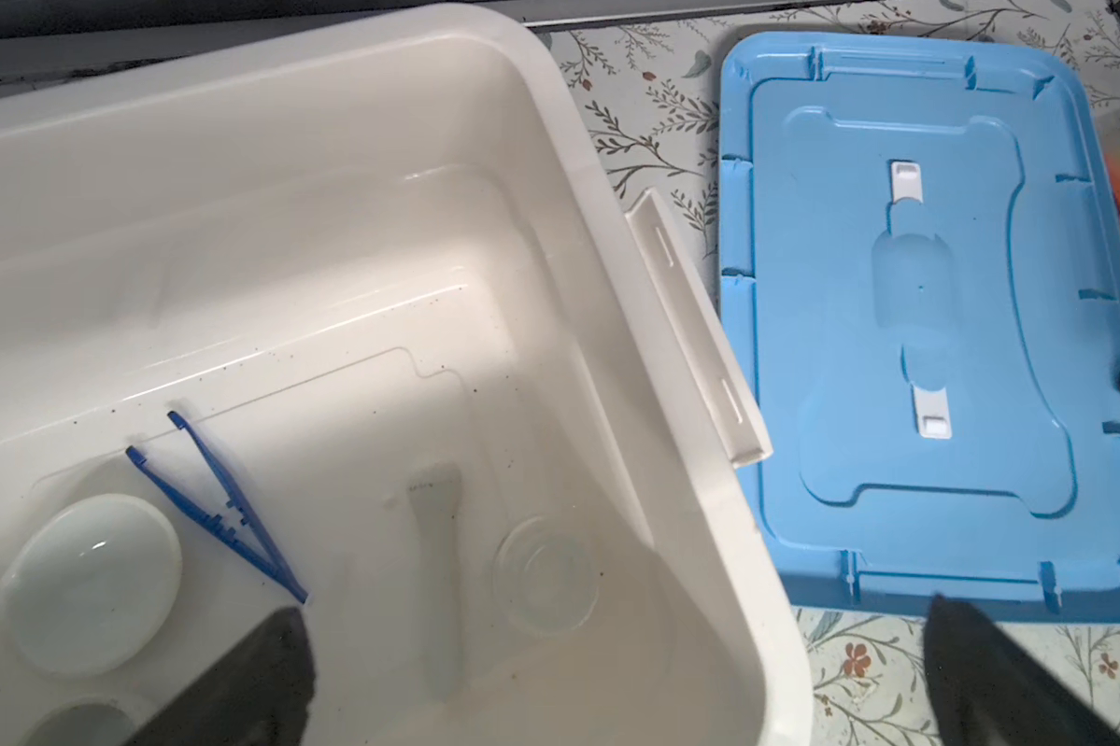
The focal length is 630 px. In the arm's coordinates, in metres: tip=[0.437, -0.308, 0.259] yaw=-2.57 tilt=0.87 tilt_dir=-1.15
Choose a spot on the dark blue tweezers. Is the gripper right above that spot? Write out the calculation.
Dark blue tweezers: pixel (262, 552)
Spot straight below the gripper: (524, 587)
Error right in the image ~ -0.122 m
Error up in the image ~ 0.015 m
Image right, in the arm's axes = (cos(yaw), sin(yaw)) = (cos(-2.57), sin(-2.57)) = (-0.841, -0.541)
Image up, in the arm's axes = (-sin(yaw), cos(yaw)) = (0.541, -0.841)
Move = error right * image right + error up * image up = -0.122 * (-0.841, -0.541) + 0.015 * (0.541, -0.841) = (0.111, 0.053) m
Goal = tip + move = (0.437, -0.308) + (0.111, 0.053) = (0.548, -0.255) m
Length of the move = sqrt(0.111**2 + 0.053**2) = 0.123 m
Lined up (within 0.02 m)? 0.123 >= 0.02, so no
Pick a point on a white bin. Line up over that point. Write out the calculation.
White bin: pixel (574, 127)
Spot straight below the gripper: (524, 587)
Error right in the image ~ -0.001 m
Error up in the image ~ 0.131 m
Image right, in the arm's axes = (cos(yaw), sin(yaw)) = (cos(-2.57), sin(-2.57)) = (-0.841, -0.541)
Image up, in the arm's axes = (-sin(yaw), cos(yaw)) = (0.541, -0.841)
Move = error right * image right + error up * image up = -0.001 * (-0.841, -0.541) + 0.131 * (0.541, -0.841) = (0.072, -0.110) m
Goal = tip + move = (0.437, -0.308) + (0.072, -0.110) = (0.509, -0.418) m
Length of the move = sqrt(0.072**2 + (-0.110)**2) = 0.131 m
Already lined up (within 0.02 m)? 0.131 >= 0.02, so no
